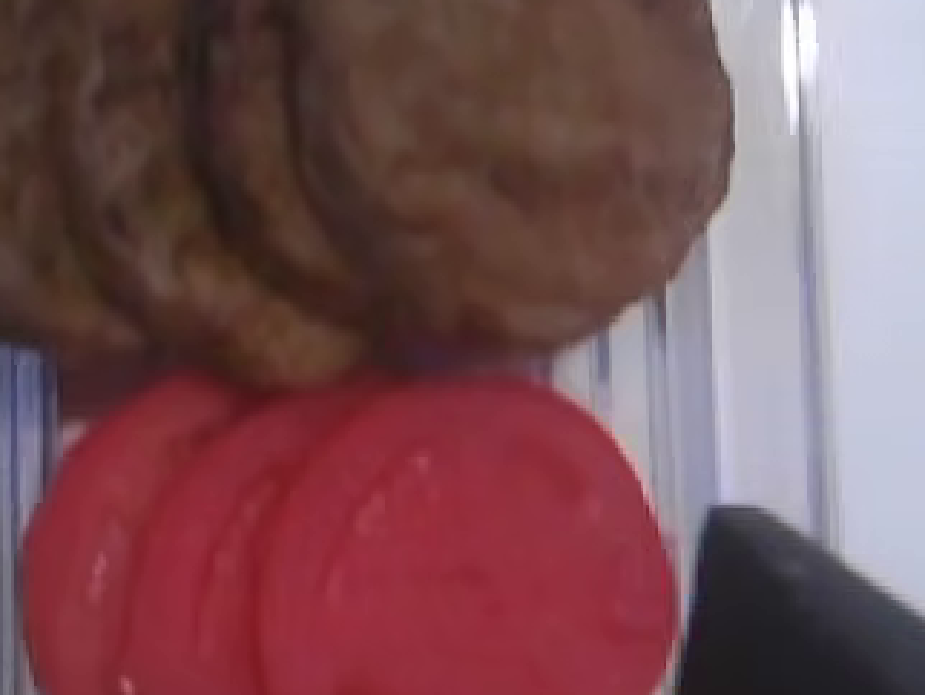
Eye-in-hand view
Measured from the fingertips in the gripper frame, the side container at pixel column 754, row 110 lies eighty-eight millimetres to the right, seven millimetres up and one hundred sixty millimetres forward.
Distance from the fingertips to the spare tomato slices: one hundred eight millimetres.
